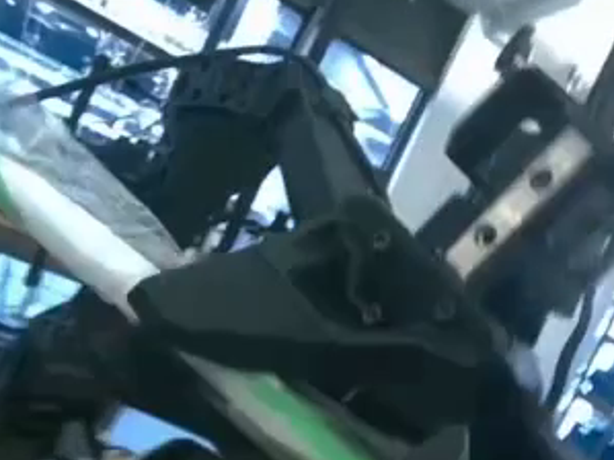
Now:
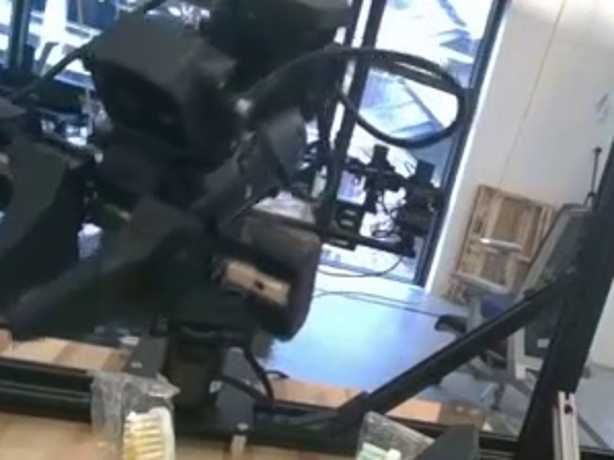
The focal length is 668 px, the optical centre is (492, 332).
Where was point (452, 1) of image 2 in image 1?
[379, 82]
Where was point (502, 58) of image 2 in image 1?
[418, 148]
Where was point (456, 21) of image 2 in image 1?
[380, 101]
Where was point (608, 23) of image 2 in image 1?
hidden
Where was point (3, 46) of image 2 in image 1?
out of view
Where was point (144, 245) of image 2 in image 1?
moved
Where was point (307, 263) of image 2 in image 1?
moved
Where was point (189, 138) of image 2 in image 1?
moved
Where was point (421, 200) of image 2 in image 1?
hidden
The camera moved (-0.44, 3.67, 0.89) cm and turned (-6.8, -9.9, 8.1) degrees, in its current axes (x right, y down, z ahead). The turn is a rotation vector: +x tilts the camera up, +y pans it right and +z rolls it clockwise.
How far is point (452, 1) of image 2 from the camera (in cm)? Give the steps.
Same point in image 1: (379, 82)
Lens distortion: small
With the camera's turn undone = (379, 82) rotated by (6.8, 9.9, -8.1) degrees = (452, 4)
Disparity in y = 4 − 1 = 3 px, too small to triangulate
Depth by eye ≈ 420.1 cm
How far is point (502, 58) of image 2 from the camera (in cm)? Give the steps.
Same point in image 1: (418, 148)
Lens distortion: small
With the camera's turn undone = (418, 148) rotated by (6.8, 9.9, -8.1) degrees = (501, 66)
Disparity in y = 66 − 58 = 8 px, too small to triangulate
Depth by eye ≈ 432.7 cm
